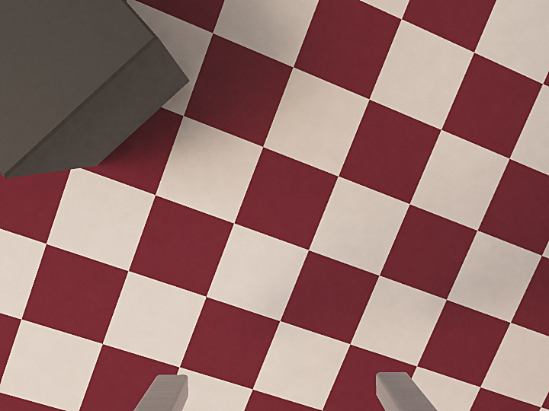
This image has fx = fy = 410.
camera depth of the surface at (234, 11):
18 centimeters
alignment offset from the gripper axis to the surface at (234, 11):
2 centimeters to the left; 15 centimeters up
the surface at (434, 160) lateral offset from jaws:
7 centimeters to the right
